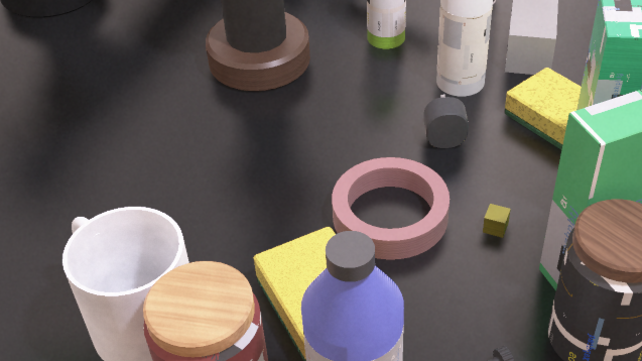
Depth to the jar seen at (611, 285), please.
=> 59.2 cm
Is the bottle seen at (354, 345) further away from the camera than the mug seen at (119, 266)?
=> nope
How far into the scene is pixel (610, 129), counting from the camera?
=> 60.9 cm
how far is it the bottle seen at (354, 345) to the mug seen at (119, 266)
=> 25.7 cm
Not the pixel distance, the real one: how far is pixel (435, 240) from the jar seen at (611, 285)?
=> 20.0 cm
I'd like the distance from the camera to pixel (197, 324).
=> 58.7 cm
Quick one: depth of pixel (500, 196)?
=> 80.8 cm
